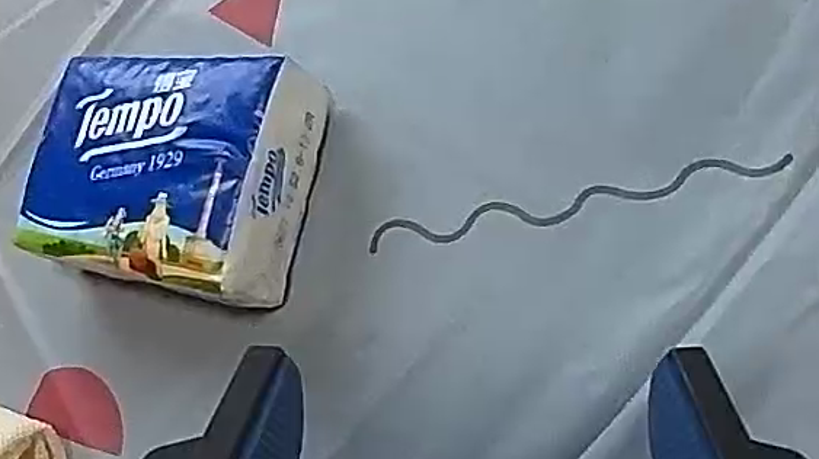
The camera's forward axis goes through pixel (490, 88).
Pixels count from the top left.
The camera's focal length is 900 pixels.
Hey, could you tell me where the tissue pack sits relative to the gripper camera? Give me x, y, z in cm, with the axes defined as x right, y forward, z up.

(-6.5, 18.6, -1.2)

